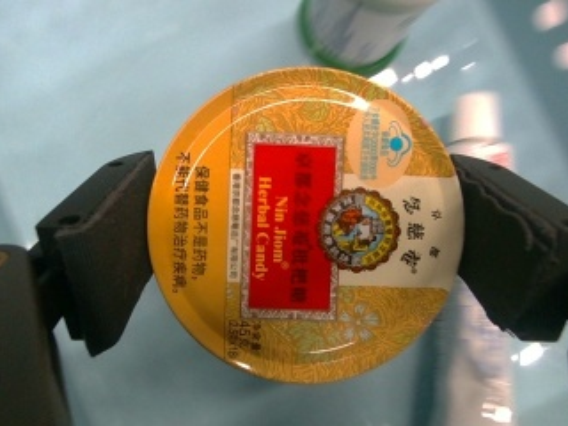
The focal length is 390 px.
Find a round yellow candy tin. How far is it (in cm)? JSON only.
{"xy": [306, 215], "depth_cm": 7.7}
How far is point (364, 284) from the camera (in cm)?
7.8
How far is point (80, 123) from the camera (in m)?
0.13
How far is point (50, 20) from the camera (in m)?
0.14
